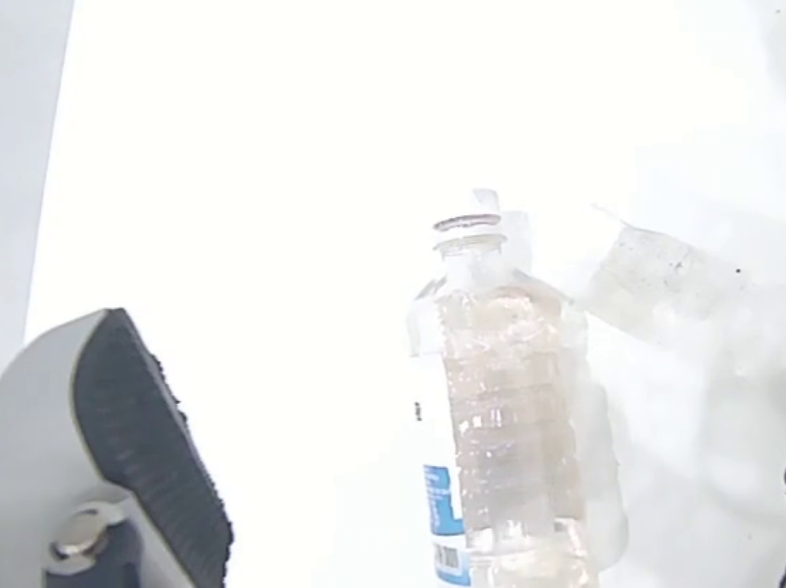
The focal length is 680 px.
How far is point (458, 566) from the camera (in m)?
0.26
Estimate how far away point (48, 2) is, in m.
1.12
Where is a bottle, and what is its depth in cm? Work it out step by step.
Location: (498, 345)
Edge pixels: (417, 423), (571, 413)
Span in pixels = √((571 − 417)² + (423 − 413)²) = 154 px
True span ≈ 6.4 cm
Depth = focal length × true span ÷ span in pixels = 680 × 6.4 ÷ 154 = 28.3 cm
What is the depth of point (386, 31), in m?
0.33
